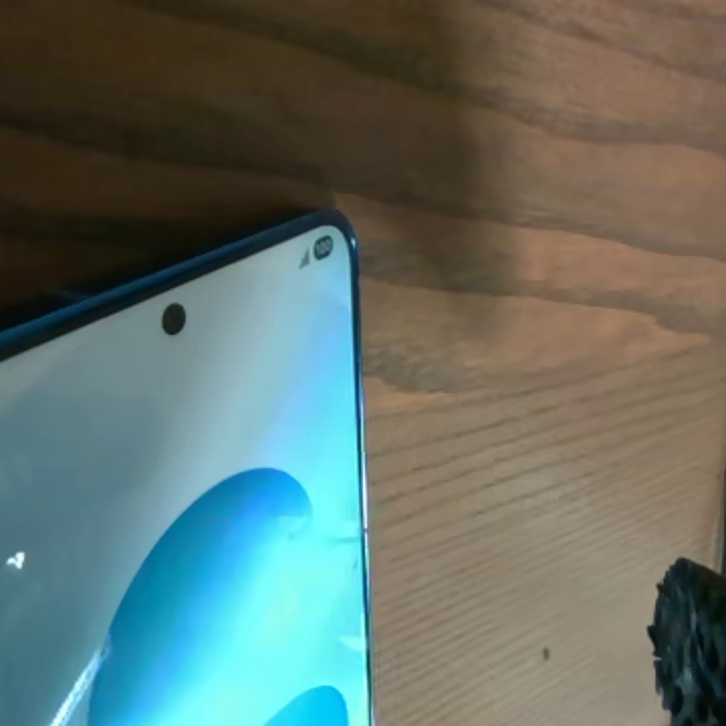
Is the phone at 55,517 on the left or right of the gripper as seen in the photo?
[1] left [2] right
1

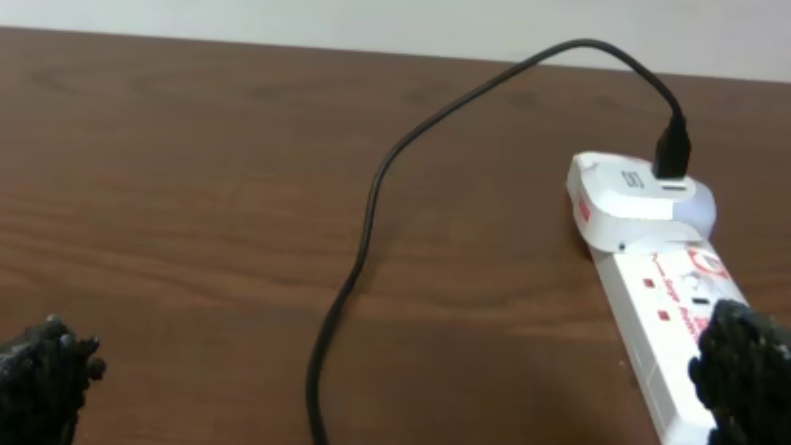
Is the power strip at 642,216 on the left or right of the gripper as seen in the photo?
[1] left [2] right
2

